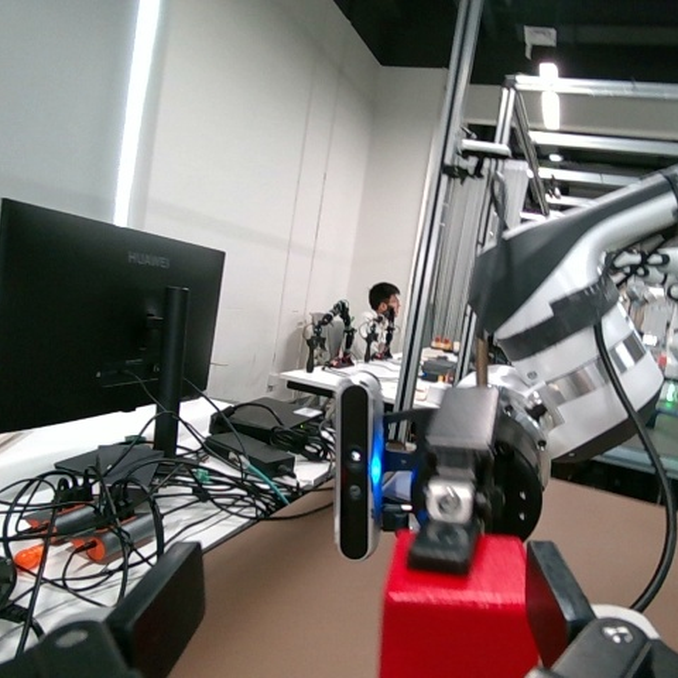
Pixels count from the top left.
<question>For alignment with the red block at column 455, row 622, how should the TCP move across and up or down in its own frame?
[A] left 0.032 metres, up 0.048 metres [B] right 0.032 metres, down 0.048 metres [C] left 0.032 metres, down 0.048 metres [D] right 0.032 metres, up 0.048 metres</question>
<answer>[B] right 0.032 metres, down 0.048 metres</answer>
<question>In gripper-forward terms, how far away is the red block at column 455, row 622 from the tips?
[A] 0.024 metres [B] 0.040 metres [C] 0.067 metres</question>
<answer>[B] 0.040 metres</answer>
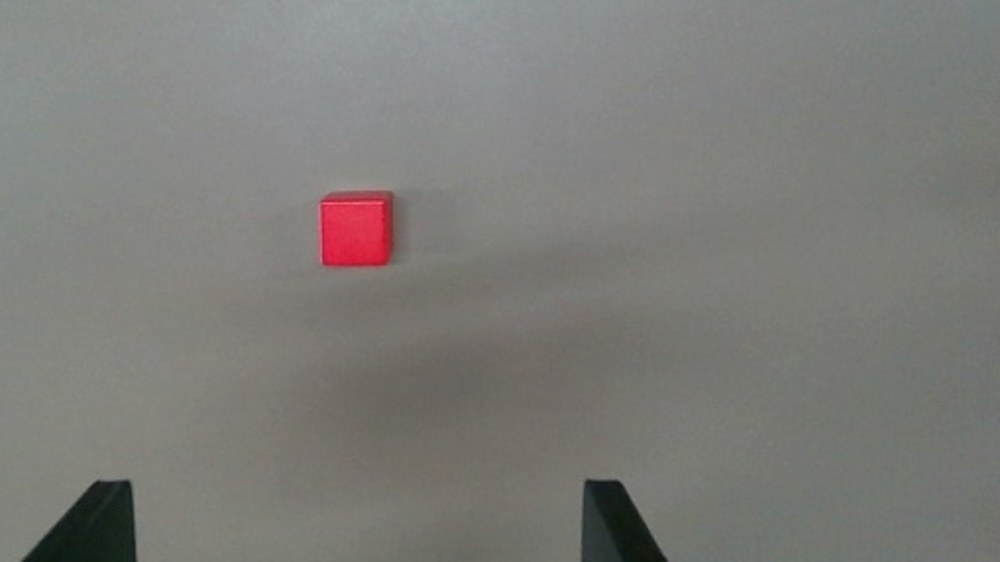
<question>For alignment with the red block, how should the TCP move across and up or down in its own frame?
[A] left 0.029 metres, up 0.016 metres [B] right 0.029 metres, up 0.016 metres</question>
<answer>[A] left 0.029 metres, up 0.016 metres</answer>
<question>In gripper-forward terms, how far away is the red block from the tips?
[A] 0.384 metres [B] 0.576 metres</question>
<answer>[A] 0.384 metres</answer>
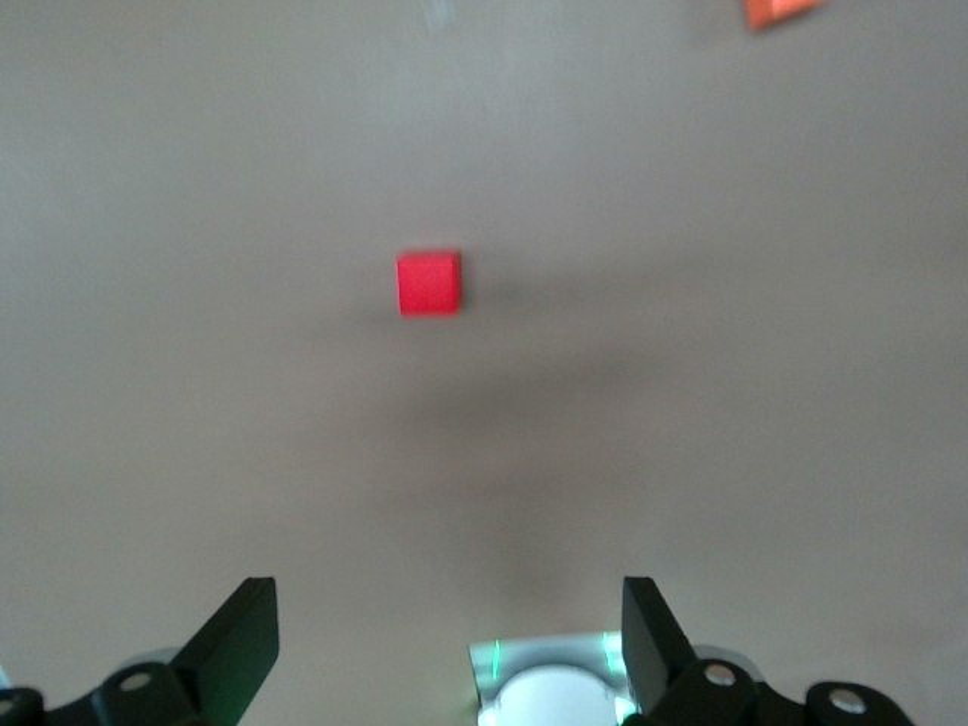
<question>For alignment with the red block, how should the TCP move across and up or down in its own frame?
[A] right 0.039 metres, up 0.103 metres [B] right 0.039 metres, down 0.103 metres [C] left 0.039 metres, up 0.103 metres [D] left 0.039 metres, down 0.103 metres</question>
<answer>[C] left 0.039 metres, up 0.103 metres</answer>
<question>In gripper-forward terms, how far away is the red block from the tips?
[A] 0.320 metres [B] 0.148 metres</question>
<answer>[A] 0.320 metres</answer>
